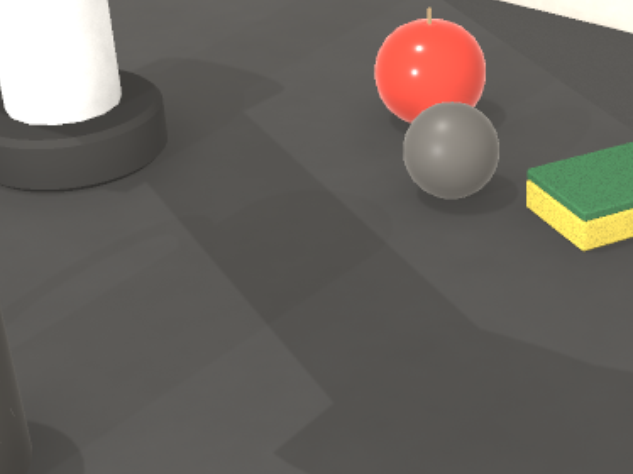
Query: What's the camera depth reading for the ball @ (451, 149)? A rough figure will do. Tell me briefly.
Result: About 28 inches from the camera.
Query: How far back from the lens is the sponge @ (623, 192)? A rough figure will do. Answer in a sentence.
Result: It's roughly 27 inches from the lens.
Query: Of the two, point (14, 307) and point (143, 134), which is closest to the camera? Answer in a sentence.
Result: Point (14, 307) sits closer.
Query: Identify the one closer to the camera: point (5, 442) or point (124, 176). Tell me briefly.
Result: Point (5, 442), by the look of it.
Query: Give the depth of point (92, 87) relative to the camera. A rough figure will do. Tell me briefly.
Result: Close to 31 inches.
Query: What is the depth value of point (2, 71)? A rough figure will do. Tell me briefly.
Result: 31 inches, roughly.
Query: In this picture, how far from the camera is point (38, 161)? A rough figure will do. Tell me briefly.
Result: 30 inches or so.
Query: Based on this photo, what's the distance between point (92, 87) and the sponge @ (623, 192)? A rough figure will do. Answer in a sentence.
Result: It's about 13 inches.
